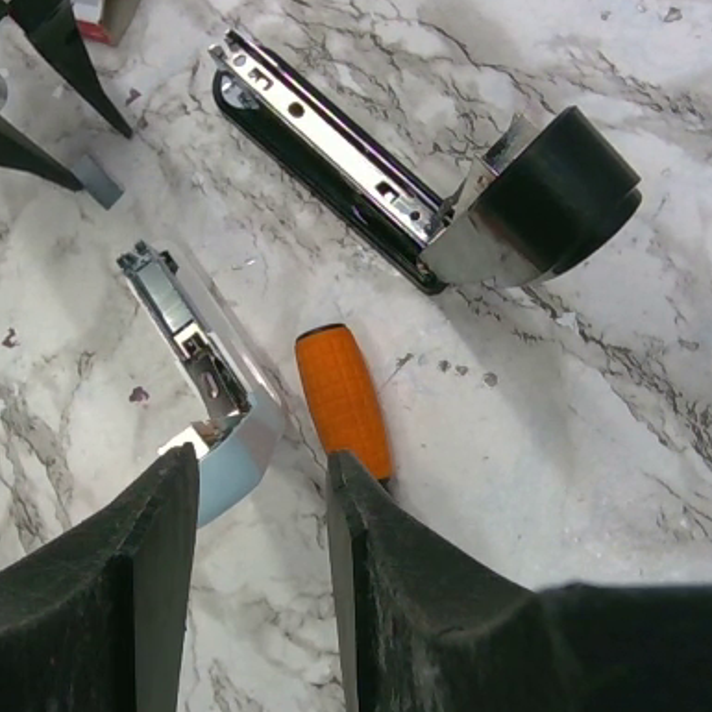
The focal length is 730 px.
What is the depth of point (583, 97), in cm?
29.8
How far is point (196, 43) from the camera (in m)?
0.36
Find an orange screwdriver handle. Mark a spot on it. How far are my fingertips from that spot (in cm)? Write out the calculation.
Where the fingertips would meet: at (258, 468), depth: about 14.9 cm
Orange screwdriver handle: at (337, 378), depth: about 28.1 cm
Ahead = object depth - fingertip depth = 28.1 - 14.9 = 13.2 cm
Right of the fingertips: about 2.5 cm
Down from the fingertips: about -1.8 cm
Total distance = sqrt(ahead^2 + right^2 + down^2) = sqrt(13.2^2 + 2.5^2 + (-1.8)^2) = 13.6 cm
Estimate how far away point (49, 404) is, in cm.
34.7
